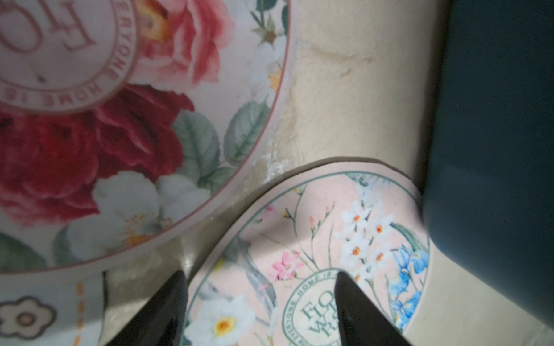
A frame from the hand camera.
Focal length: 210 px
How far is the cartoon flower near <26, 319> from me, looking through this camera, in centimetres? 7.0 cm, roughly.
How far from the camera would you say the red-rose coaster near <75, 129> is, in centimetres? Somewhere near 6.4 cm.
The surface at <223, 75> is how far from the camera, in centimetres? About 7.6 cm.
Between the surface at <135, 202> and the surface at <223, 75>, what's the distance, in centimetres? 5.4 cm or so.
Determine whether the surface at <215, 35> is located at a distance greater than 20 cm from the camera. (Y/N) N
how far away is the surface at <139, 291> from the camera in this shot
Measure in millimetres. Approximately 82 mm.
